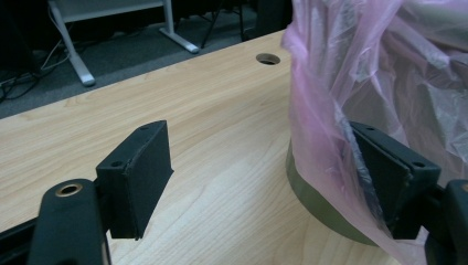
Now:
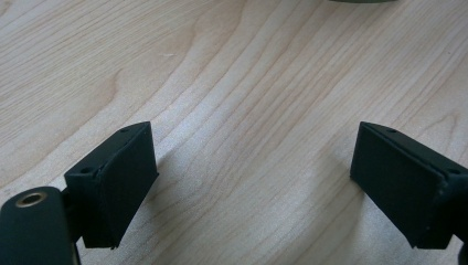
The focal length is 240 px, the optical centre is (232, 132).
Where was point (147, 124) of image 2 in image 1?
on the gripper
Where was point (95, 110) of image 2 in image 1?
out of view
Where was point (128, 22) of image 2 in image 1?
[229, 250]
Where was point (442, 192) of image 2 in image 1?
on the gripper
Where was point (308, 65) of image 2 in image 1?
out of view
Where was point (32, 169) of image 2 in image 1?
out of view
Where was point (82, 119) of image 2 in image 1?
out of view
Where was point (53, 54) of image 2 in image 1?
out of view
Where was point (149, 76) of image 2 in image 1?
out of view
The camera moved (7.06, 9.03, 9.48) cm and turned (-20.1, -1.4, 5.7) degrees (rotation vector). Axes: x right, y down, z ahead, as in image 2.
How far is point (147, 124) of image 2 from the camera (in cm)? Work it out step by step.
Same point in image 1: it moves with the camera, so can't triangulate
Estimated depth ≈ 8.7 cm
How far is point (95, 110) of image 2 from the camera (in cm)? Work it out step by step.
Same point in image 1: out of view, so can't triangulate
Estimated depth ≈ 11.4 cm
